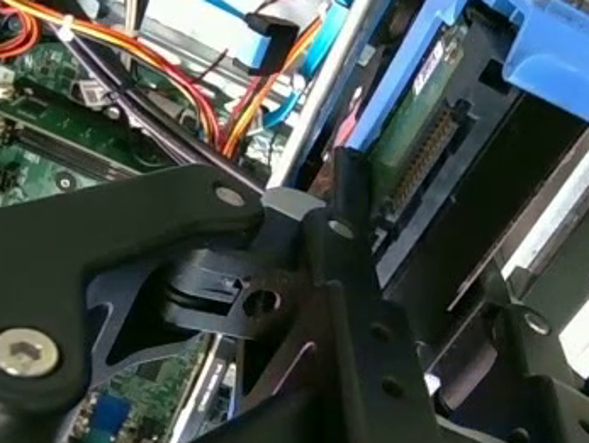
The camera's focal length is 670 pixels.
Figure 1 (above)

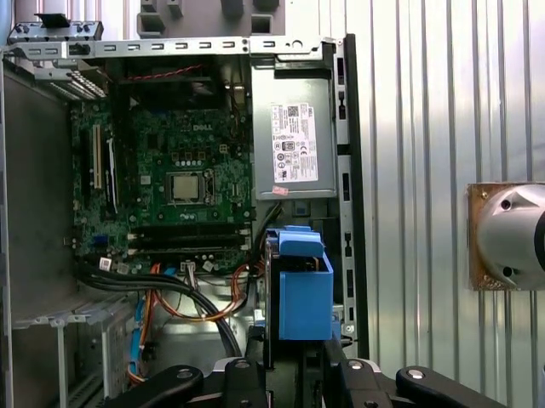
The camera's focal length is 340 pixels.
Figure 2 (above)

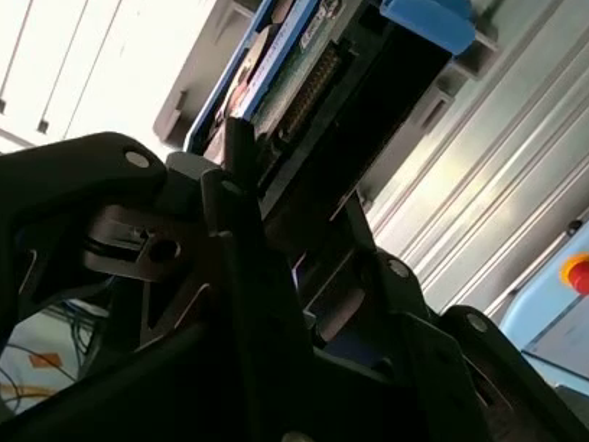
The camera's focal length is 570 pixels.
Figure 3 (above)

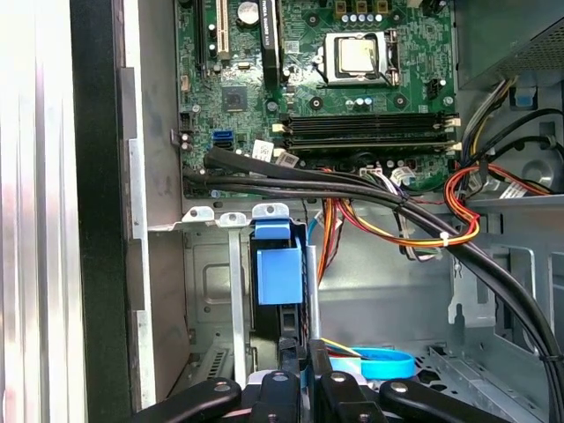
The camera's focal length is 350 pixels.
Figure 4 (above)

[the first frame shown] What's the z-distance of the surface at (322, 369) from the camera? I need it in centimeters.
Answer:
around 8.6 cm
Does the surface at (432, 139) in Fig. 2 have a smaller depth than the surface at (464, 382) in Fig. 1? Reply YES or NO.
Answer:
NO
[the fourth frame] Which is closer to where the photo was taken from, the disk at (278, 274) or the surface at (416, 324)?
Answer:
the disk at (278, 274)
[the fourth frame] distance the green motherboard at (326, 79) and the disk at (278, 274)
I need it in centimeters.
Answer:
around 20.7 cm
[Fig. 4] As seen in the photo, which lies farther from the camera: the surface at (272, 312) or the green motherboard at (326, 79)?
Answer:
the green motherboard at (326, 79)
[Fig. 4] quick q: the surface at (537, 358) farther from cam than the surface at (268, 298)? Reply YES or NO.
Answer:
YES
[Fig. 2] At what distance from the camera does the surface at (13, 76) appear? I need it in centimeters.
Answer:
around 35.7 cm
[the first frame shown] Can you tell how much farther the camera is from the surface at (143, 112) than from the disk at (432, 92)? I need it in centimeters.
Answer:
around 16.1 cm
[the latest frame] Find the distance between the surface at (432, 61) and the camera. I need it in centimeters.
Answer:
around 31.0 cm
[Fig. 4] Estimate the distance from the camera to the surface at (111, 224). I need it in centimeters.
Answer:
around 14.8 cm
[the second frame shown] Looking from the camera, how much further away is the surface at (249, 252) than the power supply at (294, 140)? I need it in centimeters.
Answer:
around 13.4 cm
